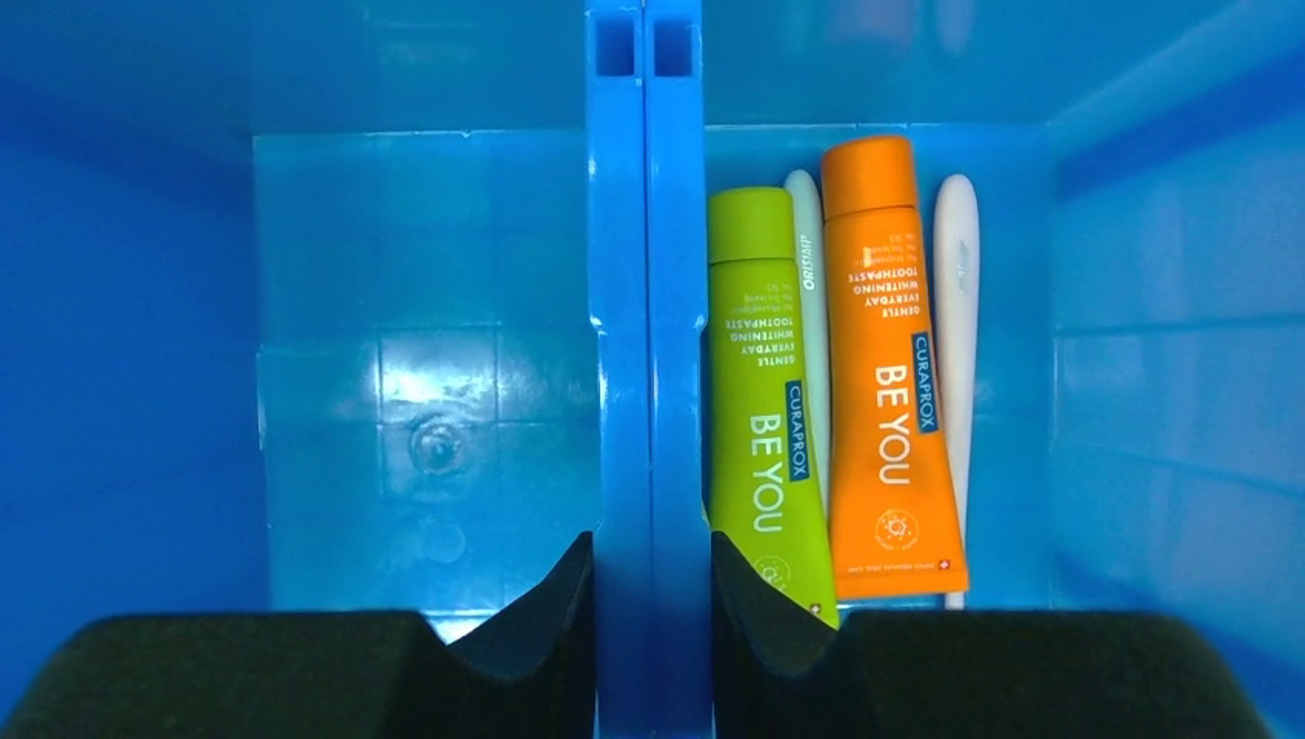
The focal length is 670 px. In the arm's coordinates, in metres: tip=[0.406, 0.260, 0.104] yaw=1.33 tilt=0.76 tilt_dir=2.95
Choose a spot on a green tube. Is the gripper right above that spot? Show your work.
Green tube: at (768, 514)
Going straight down, the gripper lands at: (653, 542)
Error right in the image ≈ 0.032 m
Error up in the image ≈ -0.005 m, after correcting for the viewing angle (in raw pixels, the point is above the landing spot)
Image right, in the arm's axes = (cos(yaw), sin(yaw)) = (cos(1.33), sin(1.33)) = (0.238, 0.971)
Image up, in the arm's axes = (-sin(yaw), cos(yaw)) = (-0.971, 0.238)
Move = error right × image right + error up × image up = 0.032 × (0.238, 0.971) + (-0.005) × (-0.971, 0.238) = (0.012, 0.030) m
New position = tip + move = (0.406, 0.260) + (0.012, 0.030) = (0.418, 0.290) m
Distance to move = √(0.012² + 0.030²) = 0.032 m
Lined up (within 0.02 m)? 0.032 ≥ 0.02, so no
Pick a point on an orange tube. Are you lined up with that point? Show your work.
Orange tube: at (894, 530)
Going straight down, the gripper lands at: (653, 542)
Error right in the image ≈ 0.074 m
Error up in the image ≈ -0.013 m
Image right, in the arm's axes = (cos(yaw), sin(yaw)) = (cos(1.33), sin(1.33)) = (0.238, 0.971)
Image up, in the arm's axes = (-sin(yaw), cos(yaw)) = (-0.971, 0.238)
Move = error right × image right + error up × image up = 0.074 × (0.238, 0.971) + (-0.013) × (-0.971, 0.238) = (0.030, 0.069) m
New position = tip + move = (0.406, 0.260) + (0.030, 0.069) = (0.436, 0.329) m
Distance to move = √(0.030² + 0.069²) = 0.075 m
Lined up (within 0.02 m)? 0.075 ≥ 0.02, so no
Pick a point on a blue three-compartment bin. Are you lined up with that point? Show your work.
Blue three-compartment bin: at (356, 199)
Going straight down, the gripper lands at: (653, 542)
Error right in the image ≈ -0.107 m
Error up in the image ≈ 0.099 m
Image right, in the arm's axes = (cos(yaw), sin(yaw)) = (cos(1.33), sin(1.33)) = (0.238, 0.971)
Image up, in the arm's axes = (-sin(yaw), cos(yaw)) = (-0.971, 0.238)
Move = error right × image right + error up × image up = -0.107 × (0.238, 0.971) + 0.099 × (-0.971, 0.238) = (-0.122, -0.080) m
New position = tip + move = (0.406, 0.260) + (-0.122, -0.080) = (0.284, 0.180) m
Distance to move = √((-0.122)² + (-0.080)²) = 0.146 m
Lined up (within 0.02 m)? 0.146 ≥ 0.02, so no
